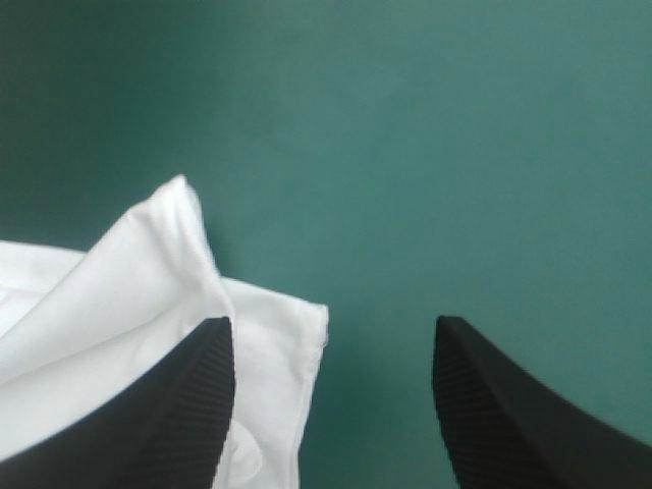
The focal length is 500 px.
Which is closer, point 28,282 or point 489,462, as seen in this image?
point 489,462

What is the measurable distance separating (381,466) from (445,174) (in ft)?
0.441

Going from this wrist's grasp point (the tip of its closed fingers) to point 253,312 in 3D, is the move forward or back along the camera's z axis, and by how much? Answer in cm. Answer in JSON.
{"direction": "forward", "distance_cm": 9.9}

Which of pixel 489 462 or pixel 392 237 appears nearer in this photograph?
pixel 489 462

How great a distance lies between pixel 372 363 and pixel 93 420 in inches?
6.30

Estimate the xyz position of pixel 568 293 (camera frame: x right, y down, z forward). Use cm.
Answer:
(11.3, 3.4, 23.4)

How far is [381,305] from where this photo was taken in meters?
0.229

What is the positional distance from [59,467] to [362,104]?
21.4cm

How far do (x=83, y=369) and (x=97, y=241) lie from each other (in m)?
0.054

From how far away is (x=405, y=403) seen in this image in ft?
0.723

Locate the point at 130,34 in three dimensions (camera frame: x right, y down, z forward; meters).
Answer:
(-0.096, -0.092, 0.250)

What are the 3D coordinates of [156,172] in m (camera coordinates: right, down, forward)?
(-0.079, -0.022, 0.236)

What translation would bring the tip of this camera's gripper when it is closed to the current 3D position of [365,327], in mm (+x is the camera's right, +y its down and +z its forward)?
(17, 16, 104)

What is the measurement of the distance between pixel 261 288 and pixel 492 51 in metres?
0.168

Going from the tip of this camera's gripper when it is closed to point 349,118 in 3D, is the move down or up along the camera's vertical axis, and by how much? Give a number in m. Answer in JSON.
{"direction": "up", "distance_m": 0.083}

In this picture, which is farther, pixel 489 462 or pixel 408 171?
pixel 408 171

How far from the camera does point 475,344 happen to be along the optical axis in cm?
10.1

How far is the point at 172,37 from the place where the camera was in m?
0.252

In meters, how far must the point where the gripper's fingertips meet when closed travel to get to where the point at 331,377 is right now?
0.105

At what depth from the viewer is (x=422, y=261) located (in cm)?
23.5

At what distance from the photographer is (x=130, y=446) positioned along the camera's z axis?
0.226 ft

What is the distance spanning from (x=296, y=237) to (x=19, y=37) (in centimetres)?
16.6

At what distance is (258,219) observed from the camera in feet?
0.771

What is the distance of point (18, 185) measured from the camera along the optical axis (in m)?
0.230

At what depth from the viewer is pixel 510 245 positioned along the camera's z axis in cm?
23.9
